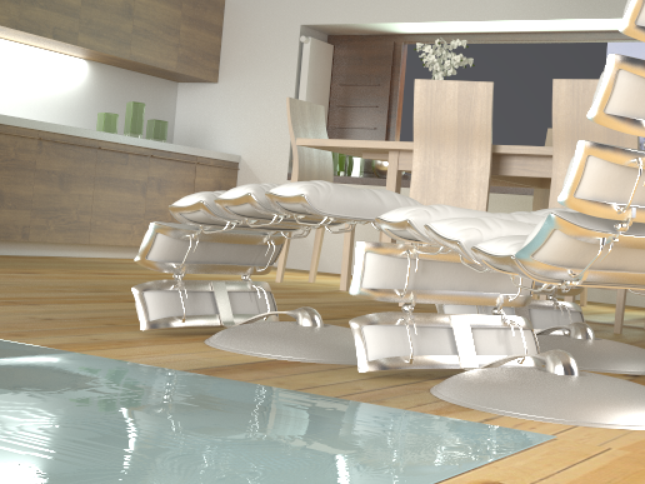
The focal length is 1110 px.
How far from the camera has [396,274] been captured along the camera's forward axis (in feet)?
8.22

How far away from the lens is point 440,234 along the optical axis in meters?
2.25

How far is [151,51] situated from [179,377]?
580 centimetres

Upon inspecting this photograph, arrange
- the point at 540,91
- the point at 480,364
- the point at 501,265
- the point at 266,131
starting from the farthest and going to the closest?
the point at 266,131
the point at 540,91
the point at 480,364
the point at 501,265

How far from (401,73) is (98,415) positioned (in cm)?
661

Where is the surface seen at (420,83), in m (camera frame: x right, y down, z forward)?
(0.44, -0.71, 4.90)

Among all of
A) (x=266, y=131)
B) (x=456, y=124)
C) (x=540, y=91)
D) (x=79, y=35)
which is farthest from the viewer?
(x=266, y=131)

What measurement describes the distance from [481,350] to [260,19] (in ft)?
19.8

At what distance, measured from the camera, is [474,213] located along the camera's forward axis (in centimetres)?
246

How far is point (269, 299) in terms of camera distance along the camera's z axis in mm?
3318

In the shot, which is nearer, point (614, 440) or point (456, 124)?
point (614, 440)

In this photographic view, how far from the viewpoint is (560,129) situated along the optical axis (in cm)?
457

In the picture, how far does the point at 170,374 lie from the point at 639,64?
110 cm

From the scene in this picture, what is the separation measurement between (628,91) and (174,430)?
96cm

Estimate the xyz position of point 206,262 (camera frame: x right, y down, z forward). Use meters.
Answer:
(-0.32, 0.05, 3.09)

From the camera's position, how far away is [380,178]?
25.7ft

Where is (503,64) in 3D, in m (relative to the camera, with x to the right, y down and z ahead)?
(1.27, -1.25, 7.73)

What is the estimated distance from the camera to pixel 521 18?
7.21 meters

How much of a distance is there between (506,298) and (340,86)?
18.9 ft

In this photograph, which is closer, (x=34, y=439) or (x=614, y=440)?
(x=34, y=439)

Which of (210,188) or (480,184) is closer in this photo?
(480,184)

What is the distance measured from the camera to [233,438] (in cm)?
167

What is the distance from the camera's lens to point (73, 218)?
270 inches
